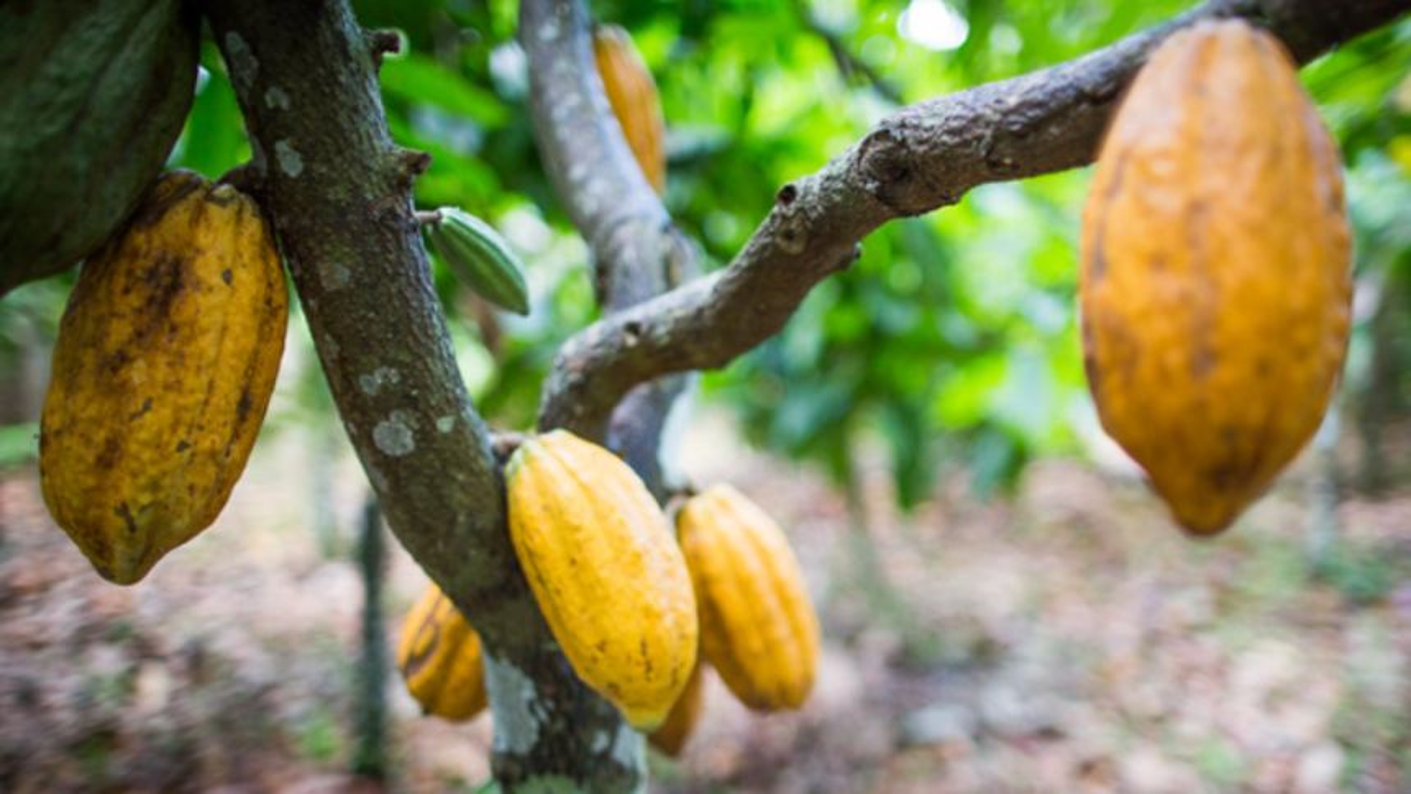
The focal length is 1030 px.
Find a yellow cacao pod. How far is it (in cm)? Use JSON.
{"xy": [1213, 273], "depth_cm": 31.3}
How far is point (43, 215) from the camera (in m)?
0.401
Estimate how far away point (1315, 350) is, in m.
0.315
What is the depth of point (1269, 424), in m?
0.318
